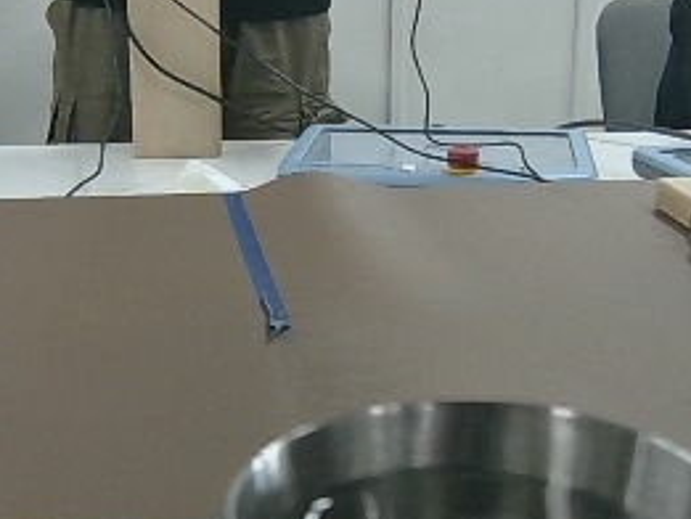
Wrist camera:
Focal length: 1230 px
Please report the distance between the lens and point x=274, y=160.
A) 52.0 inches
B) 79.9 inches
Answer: A) 52.0 inches
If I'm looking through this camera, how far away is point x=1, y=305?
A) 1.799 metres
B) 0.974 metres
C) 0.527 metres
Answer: C) 0.527 metres
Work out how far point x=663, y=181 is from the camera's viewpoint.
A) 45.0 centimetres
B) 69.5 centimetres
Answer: B) 69.5 centimetres
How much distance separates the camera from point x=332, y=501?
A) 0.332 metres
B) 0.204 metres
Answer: B) 0.204 metres
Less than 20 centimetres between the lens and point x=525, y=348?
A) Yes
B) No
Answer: B) No
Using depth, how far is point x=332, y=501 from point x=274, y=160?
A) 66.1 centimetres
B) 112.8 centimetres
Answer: B) 112.8 centimetres
